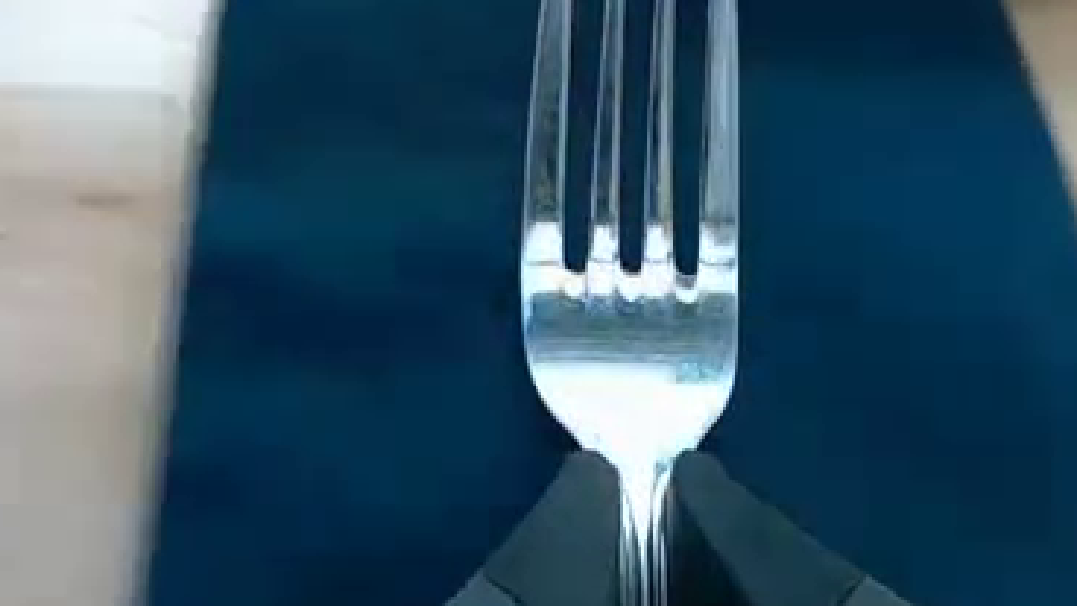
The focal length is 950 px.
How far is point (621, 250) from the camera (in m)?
0.13
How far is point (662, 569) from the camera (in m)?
0.09
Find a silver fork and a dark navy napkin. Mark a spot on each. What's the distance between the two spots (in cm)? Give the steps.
Silver fork: at (630, 332), depth ≈ 12.0 cm
Dark navy napkin: at (929, 428), depth ≈ 12.1 cm
Gap across the image ≈ 4.0 cm
Depth gap = 12.1 - 12.0 = 0.1 cm
Distance = √(gap across the image² + depth gap²) = √(4.0² + 0.1²) = 4.0 cm
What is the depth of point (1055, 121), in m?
0.15
